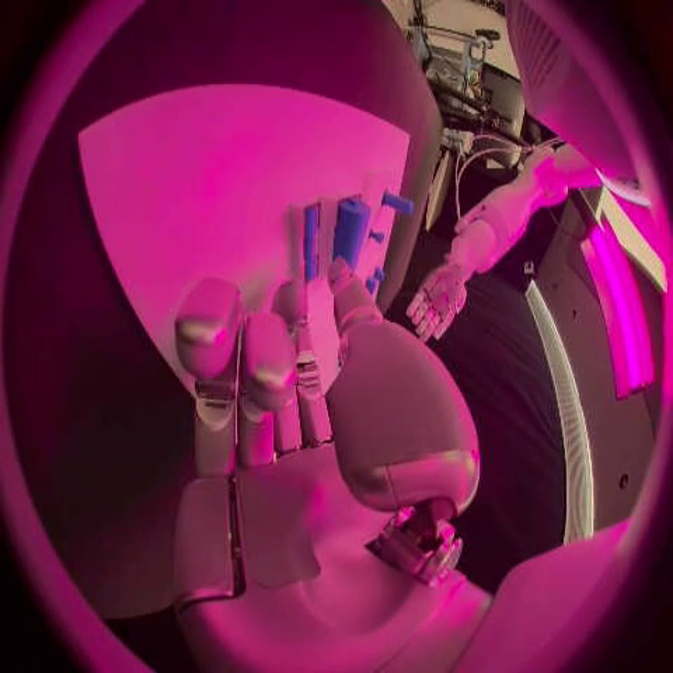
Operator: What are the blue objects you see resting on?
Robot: They are on the pale, pink-tinted surface just beyond your fingertips.
Operator: Which lies at the greater depth: the surface at [321, 254] or the surface at [398, 240]?
Robot: The surface at [398, 240]
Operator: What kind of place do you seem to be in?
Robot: An indoor robotics workspace
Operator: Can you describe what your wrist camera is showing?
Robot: Under a strong pink tint, my robotic hand reaches towards some blue objects on a pale surface, with another robotic arm and hand off to the right.
Operator: the depth at the bar at [311, 239] in m? Roughly is fine.
Robot: 0.14 metres
